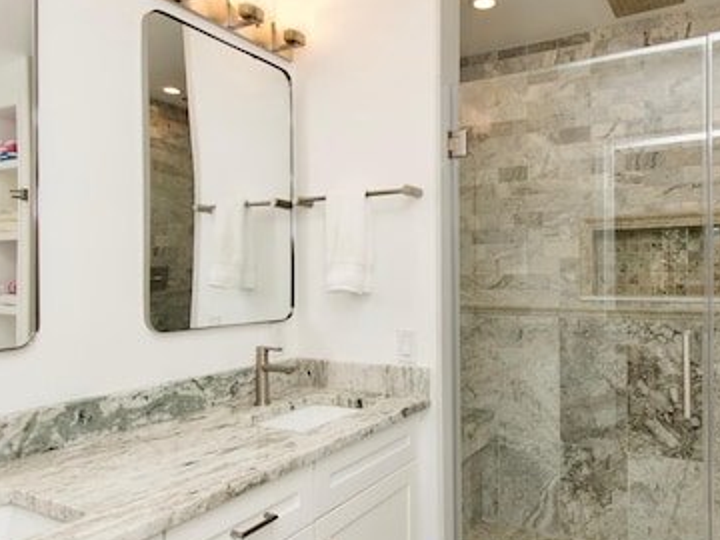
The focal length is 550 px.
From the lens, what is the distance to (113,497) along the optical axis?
1.12 meters

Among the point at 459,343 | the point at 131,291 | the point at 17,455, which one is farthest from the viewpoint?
the point at 459,343

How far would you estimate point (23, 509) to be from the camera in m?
1.16

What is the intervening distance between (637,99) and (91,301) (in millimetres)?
1927

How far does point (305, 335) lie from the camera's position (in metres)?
2.22

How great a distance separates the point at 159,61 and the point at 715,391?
2.19 meters

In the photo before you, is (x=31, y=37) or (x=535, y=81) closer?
(x=31, y=37)

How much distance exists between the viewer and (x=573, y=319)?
2.21 meters

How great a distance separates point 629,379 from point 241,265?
5.18 feet

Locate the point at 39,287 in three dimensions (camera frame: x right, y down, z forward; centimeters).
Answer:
(-79, 4, 142)

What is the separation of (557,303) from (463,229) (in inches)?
21.5

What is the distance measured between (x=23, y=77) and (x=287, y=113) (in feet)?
3.20

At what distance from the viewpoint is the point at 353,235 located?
6.56ft

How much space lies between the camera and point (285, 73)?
7.20 ft

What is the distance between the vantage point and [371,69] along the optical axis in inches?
80.1

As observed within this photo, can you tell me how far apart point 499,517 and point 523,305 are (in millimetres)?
874

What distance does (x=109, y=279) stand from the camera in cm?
158

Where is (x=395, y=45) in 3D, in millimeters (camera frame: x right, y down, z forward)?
(133, -818, 1979)

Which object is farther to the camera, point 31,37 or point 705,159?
point 705,159

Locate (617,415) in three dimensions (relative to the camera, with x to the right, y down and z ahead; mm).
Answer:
(1058, 592, 2205)

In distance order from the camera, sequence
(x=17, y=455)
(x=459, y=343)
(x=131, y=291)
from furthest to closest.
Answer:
1. (x=459, y=343)
2. (x=131, y=291)
3. (x=17, y=455)

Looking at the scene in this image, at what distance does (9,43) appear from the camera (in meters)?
1.37

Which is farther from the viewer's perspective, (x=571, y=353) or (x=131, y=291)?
(x=571, y=353)
